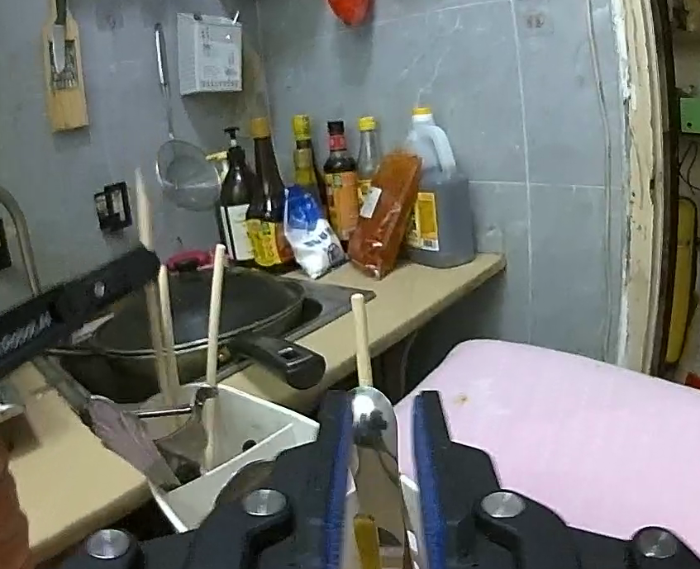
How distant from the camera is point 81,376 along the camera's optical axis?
559mm

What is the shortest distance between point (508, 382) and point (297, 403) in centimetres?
20.2

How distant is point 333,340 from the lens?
598 mm

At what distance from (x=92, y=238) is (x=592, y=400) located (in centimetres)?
80.5

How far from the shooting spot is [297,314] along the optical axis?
65.9 cm

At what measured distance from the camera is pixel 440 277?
761 mm

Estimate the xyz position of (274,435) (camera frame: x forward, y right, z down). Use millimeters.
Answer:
(231, -36, 71)

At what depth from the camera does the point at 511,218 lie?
794mm

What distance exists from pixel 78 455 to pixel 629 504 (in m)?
0.45

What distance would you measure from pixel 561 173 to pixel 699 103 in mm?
1190

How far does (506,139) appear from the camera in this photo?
75.7 cm

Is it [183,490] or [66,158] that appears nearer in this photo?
[183,490]

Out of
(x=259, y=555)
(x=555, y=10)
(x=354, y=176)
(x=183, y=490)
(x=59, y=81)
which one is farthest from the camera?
(x=354, y=176)

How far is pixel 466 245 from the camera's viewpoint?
0.80 m

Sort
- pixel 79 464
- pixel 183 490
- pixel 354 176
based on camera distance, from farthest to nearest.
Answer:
pixel 354 176, pixel 79 464, pixel 183 490

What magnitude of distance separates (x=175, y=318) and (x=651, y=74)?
2.444 feet

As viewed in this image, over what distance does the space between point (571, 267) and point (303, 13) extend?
0.71 meters

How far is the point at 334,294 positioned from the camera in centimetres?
73.9

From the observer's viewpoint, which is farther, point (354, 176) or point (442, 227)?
point (354, 176)

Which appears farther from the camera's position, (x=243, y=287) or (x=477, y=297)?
(x=477, y=297)

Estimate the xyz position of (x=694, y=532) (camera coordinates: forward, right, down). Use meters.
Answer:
(0.229, 0.207, 0.153)

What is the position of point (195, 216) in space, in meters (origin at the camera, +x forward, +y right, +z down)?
(0.964, -0.305, -0.132)

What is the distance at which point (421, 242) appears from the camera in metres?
0.80
